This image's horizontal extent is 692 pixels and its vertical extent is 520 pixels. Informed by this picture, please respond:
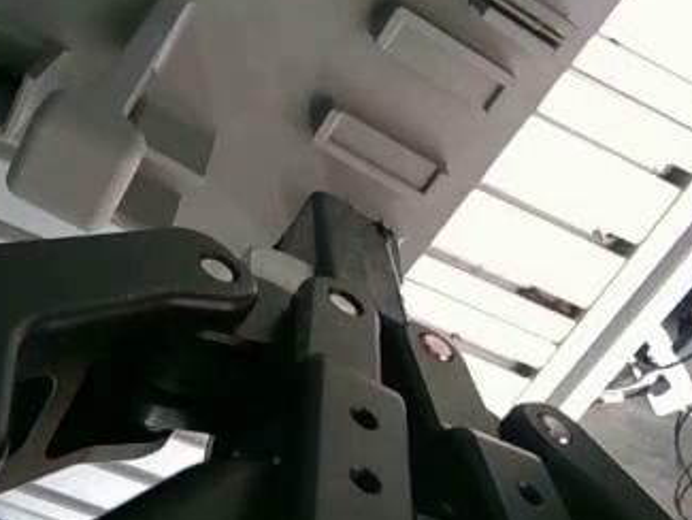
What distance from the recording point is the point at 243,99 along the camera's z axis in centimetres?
35.0

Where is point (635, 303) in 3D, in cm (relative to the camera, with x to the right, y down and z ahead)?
(13.8, 2.1, 41.6)

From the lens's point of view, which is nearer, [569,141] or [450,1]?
[450,1]

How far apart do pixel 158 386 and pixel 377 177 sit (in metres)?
0.252

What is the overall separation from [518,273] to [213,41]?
17.7cm

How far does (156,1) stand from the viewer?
12.97 inches

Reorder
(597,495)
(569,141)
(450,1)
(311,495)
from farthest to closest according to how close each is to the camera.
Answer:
(569,141) > (450,1) > (597,495) > (311,495)

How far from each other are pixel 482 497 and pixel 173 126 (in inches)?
10.82

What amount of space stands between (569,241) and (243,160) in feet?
0.507

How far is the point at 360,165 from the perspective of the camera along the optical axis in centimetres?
35.3

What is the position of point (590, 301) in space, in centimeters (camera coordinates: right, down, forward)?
(11.7, 2.0, 41.4)

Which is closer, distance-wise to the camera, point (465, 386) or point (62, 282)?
point (62, 282)

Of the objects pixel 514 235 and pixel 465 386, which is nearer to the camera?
pixel 465 386

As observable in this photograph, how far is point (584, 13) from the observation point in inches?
13.26

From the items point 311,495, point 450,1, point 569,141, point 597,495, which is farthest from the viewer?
point 569,141

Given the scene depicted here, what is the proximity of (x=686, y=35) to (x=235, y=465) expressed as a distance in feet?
1.054

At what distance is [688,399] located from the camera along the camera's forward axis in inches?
57.02

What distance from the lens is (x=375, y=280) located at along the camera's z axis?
0.484ft

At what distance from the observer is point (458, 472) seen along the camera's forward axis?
0.102 m

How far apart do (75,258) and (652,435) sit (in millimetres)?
1565

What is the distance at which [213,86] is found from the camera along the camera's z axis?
0.347 meters

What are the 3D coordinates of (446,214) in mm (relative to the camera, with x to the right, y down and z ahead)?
(44, -20, 379)

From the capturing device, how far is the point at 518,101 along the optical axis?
35.3 cm
